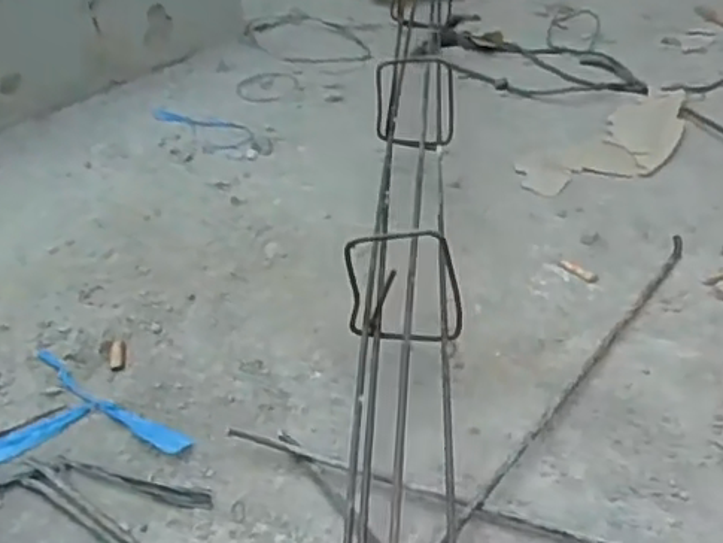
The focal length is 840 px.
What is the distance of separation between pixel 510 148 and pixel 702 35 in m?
0.424

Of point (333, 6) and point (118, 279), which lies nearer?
point (118, 279)

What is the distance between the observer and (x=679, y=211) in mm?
818

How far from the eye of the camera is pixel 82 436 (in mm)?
641

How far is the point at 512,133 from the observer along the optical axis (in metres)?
0.943

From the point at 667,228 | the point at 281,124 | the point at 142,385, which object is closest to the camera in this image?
the point at 142,385

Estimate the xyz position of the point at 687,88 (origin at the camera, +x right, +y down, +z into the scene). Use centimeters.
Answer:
(39.3, -22.0, 101.0)

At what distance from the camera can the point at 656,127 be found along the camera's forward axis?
941 millimetres

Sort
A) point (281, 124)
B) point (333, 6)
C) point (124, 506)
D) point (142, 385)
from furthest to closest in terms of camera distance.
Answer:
1. point (333, 6)
2. point (281, 124)
3. point (142, 385)
4. point (124, 506)

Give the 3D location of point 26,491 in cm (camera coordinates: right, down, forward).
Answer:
(-24.2, 15.8, 59.9)

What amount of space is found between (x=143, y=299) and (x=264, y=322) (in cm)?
12.2

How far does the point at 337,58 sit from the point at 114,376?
2.075 ft

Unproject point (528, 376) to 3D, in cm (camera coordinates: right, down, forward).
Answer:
(13.0, 8.2, 65.1)

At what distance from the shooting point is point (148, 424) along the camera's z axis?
64.5 centimetres

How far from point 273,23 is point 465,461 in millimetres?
877

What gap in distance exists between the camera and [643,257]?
770 millimetres

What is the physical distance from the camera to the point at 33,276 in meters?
0.818

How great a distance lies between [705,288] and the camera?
0.723m

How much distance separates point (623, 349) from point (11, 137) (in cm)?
77.5

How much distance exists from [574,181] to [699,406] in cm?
31.6

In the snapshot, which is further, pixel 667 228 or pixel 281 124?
pixel 281 124

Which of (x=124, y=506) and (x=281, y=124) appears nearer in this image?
(x=124, y=506)

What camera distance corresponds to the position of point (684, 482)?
1.845 ft
